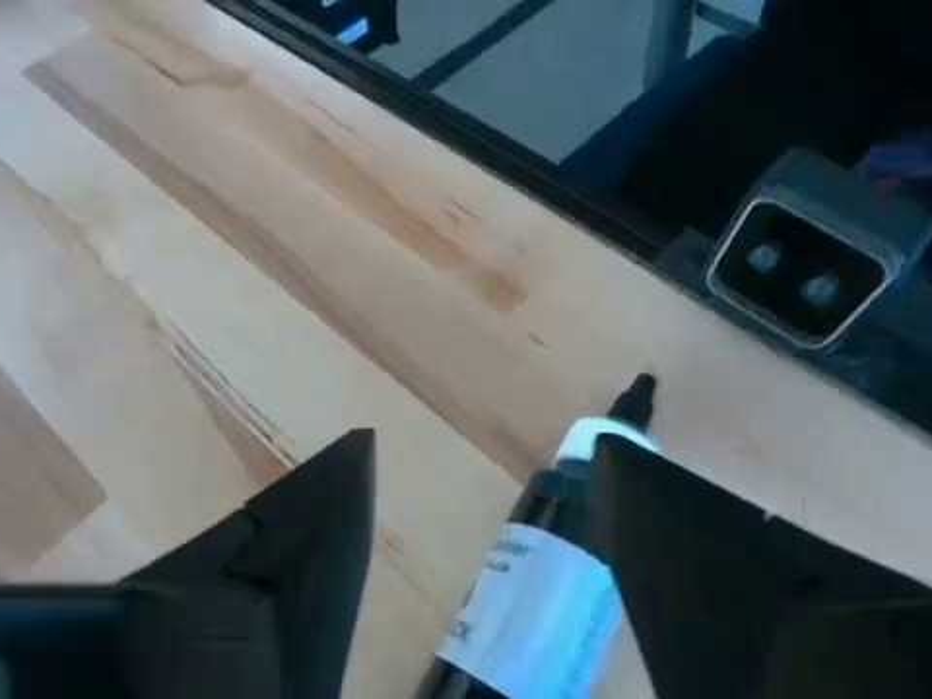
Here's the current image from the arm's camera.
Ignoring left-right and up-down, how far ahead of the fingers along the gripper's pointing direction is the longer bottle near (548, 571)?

Estimated 1 inch.

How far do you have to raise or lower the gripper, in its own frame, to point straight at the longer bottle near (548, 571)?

Go 1.7 inches down.

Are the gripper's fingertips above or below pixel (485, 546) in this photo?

The gripper's fingertips appear above pixel (485, 546) in the photo.

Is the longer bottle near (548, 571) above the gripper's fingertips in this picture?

No.

